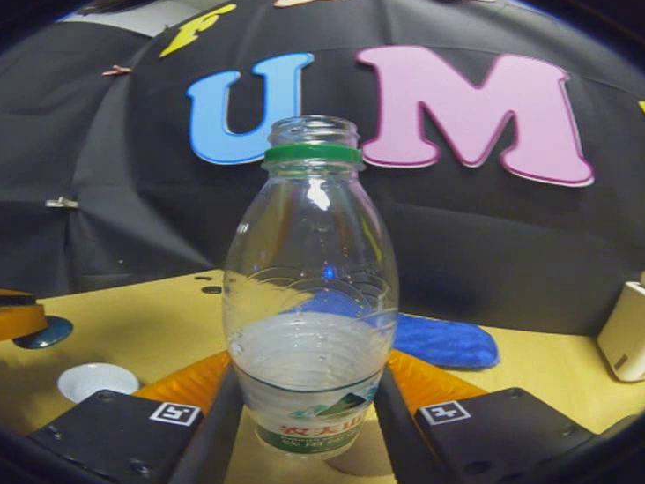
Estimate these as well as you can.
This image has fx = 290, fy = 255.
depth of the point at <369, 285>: 4 inches
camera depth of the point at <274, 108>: 25 inches
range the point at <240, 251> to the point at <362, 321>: 2 inches
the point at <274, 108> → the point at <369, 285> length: 27 inches
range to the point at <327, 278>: 4 inches
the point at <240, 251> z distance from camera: 4 inches
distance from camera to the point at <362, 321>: 4 inches
